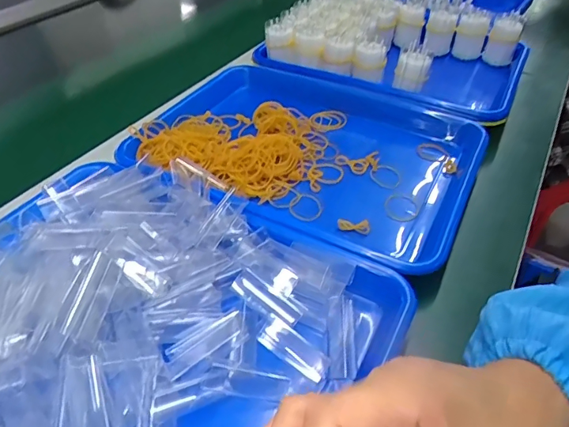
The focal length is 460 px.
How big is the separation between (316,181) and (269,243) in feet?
0.409

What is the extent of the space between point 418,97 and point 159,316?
1.245ft

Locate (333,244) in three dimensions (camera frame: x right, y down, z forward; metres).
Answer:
(0.039, 0.025, 0.365)

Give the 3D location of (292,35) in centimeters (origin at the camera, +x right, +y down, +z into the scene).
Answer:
(1.0, -22.1, 57.2)

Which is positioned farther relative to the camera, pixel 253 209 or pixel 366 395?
pixel 253 209

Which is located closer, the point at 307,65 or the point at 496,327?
the point at 496,327

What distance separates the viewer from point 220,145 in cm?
47.9

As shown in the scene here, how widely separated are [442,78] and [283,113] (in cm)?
26.2

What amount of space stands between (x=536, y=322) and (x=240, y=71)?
45.4 cm

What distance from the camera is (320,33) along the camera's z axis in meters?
0.564

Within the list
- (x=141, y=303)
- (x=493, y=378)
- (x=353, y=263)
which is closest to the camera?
(x=493, y=378)

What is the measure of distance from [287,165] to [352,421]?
310 mm

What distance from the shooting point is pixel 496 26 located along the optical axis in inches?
24.78

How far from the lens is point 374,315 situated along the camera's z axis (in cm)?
33.3

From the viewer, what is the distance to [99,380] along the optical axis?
0.288 m

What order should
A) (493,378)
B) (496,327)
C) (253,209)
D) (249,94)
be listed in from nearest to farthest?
(493,378), (496,327), (253,209), (249,94)

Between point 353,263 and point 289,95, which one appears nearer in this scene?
point 353,263

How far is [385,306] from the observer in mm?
332

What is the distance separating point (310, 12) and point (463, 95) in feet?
0.791

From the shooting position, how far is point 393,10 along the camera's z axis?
637 mm

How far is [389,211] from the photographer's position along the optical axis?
43.6 centimetres

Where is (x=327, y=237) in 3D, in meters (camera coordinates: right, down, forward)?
(0.035, 0.019, 0.371)

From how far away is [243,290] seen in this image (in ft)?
1.100
